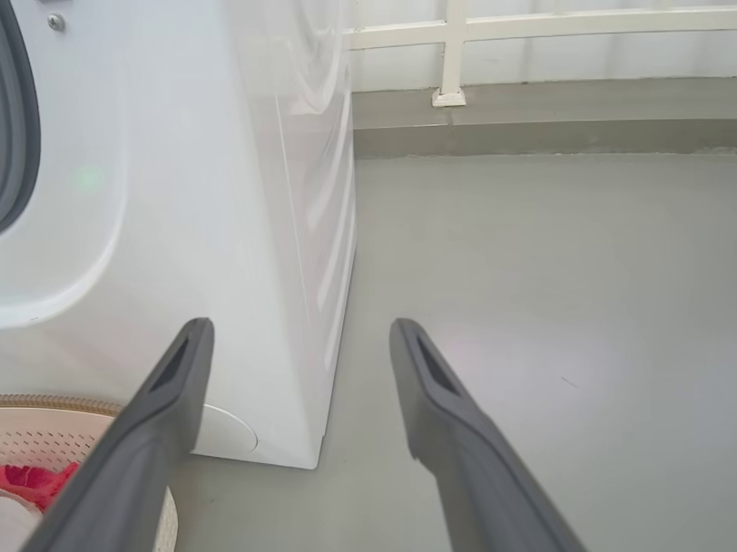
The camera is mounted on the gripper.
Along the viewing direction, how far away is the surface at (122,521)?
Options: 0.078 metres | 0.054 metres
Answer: 0.054 metres
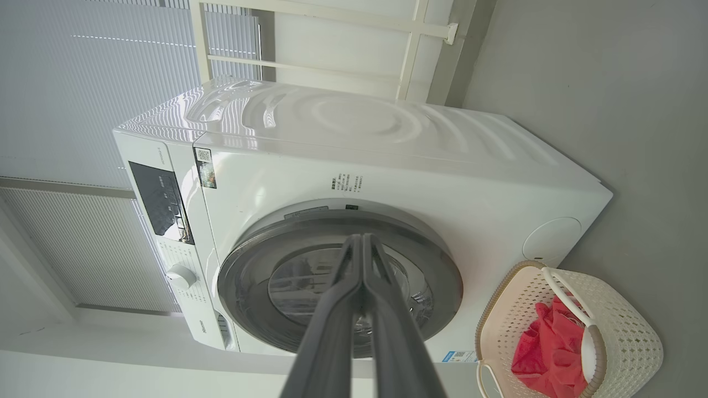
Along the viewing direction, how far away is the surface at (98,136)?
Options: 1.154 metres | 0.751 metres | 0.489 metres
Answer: 0.751 metres
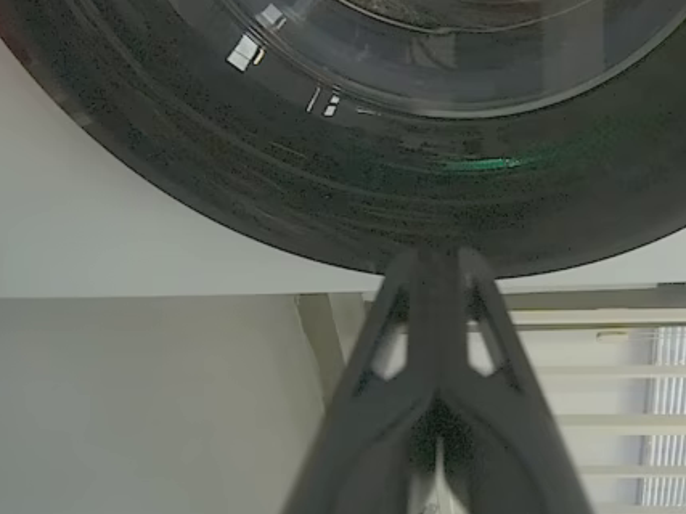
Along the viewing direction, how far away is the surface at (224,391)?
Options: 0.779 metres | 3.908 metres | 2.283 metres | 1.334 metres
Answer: 1.334 metres
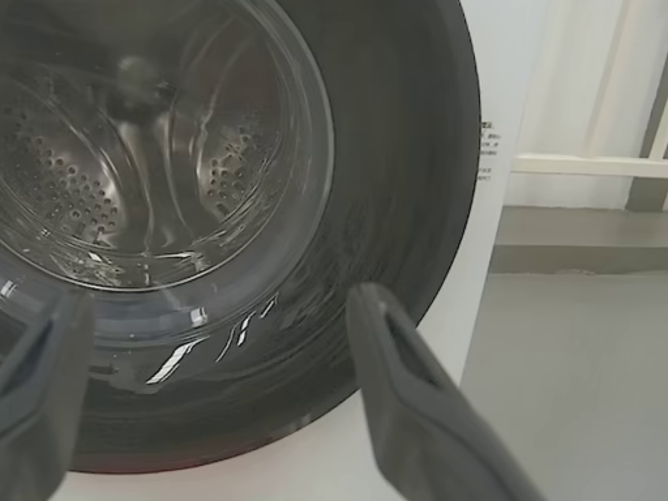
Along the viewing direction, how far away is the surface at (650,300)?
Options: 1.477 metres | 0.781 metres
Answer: 1.477 metres
